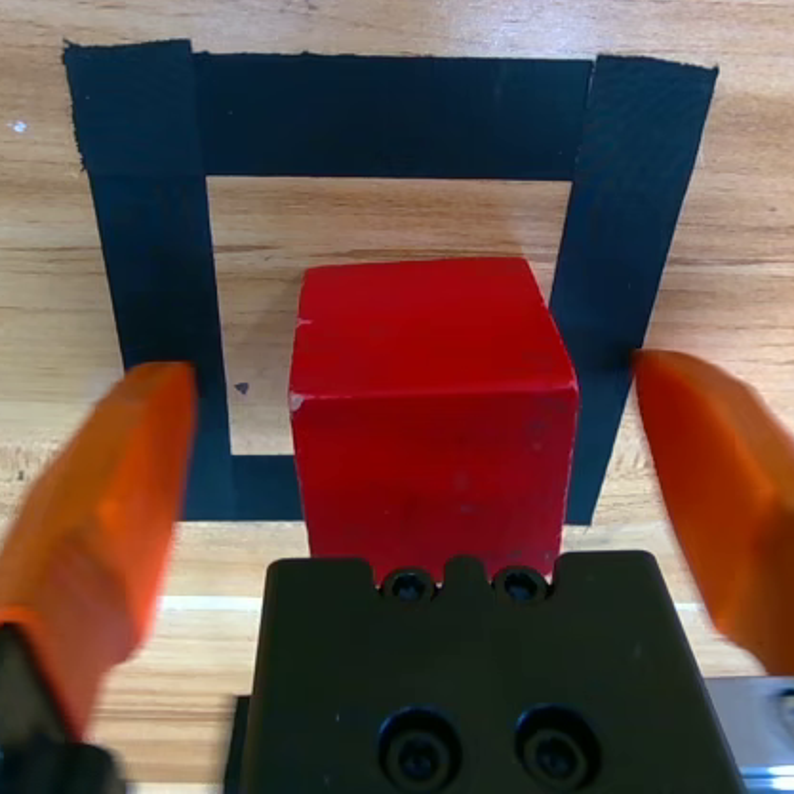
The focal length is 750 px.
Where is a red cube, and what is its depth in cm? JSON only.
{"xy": [431, 400], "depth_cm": 10.1}
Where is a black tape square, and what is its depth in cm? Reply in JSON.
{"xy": [387, 113], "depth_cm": 12.1}
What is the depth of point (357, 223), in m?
0.131
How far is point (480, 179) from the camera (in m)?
0.127
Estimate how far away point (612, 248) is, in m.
0.134
